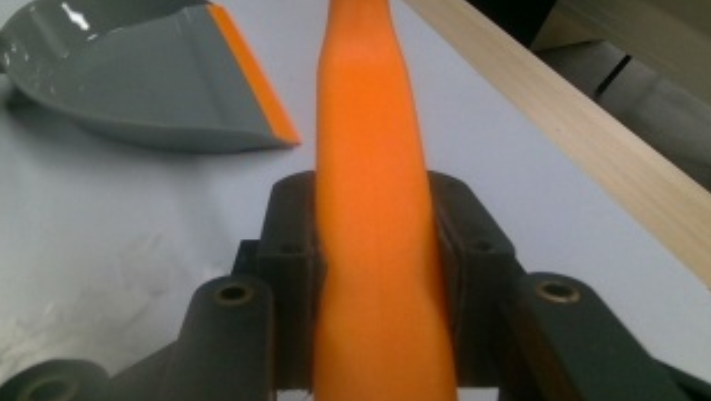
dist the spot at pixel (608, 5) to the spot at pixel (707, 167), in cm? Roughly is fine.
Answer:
54 cm.
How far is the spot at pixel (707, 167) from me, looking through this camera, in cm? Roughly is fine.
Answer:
149 cm.
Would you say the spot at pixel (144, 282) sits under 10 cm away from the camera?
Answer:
Nope.
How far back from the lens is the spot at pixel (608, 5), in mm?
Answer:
1430 mm.
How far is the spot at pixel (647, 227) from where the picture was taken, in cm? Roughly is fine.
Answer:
32 cm.
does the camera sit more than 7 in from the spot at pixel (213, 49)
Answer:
Yep.
